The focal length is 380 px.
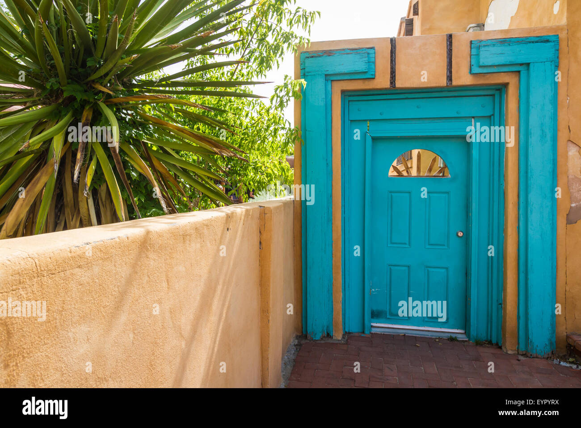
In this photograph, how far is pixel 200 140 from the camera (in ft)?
8.77

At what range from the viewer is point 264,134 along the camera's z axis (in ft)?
12.2

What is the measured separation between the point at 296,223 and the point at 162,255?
298 cm

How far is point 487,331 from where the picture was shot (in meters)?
4.23

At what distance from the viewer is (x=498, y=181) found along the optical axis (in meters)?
4.13

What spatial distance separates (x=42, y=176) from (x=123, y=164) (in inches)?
23.7

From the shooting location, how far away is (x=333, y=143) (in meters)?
4.30

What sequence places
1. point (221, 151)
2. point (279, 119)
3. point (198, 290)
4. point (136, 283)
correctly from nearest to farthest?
point (136, 283) → point (198, 290) → point (221, 151) → point (279, 119)

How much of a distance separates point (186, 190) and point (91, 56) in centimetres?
121

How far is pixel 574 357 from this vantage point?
3814 mm

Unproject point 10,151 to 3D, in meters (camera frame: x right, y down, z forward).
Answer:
(-1.49, -0.33, 2.02)

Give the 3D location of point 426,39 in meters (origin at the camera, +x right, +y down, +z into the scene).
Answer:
(1.46, -1.87, 4.08)

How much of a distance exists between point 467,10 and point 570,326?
614 cm

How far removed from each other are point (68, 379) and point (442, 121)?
4231 mm

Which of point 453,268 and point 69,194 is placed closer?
point 69,194

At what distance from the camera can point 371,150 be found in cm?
445

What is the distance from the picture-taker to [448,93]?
13.8 feet

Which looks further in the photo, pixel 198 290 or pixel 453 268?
pixel 453 268

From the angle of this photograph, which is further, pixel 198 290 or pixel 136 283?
pixel 198 290

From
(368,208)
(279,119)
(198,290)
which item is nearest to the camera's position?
(198,290)

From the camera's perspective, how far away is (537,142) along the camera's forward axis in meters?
3.87

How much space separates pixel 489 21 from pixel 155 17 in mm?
5156

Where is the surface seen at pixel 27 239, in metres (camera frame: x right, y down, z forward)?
(-0.72, 0.07, 1.04)
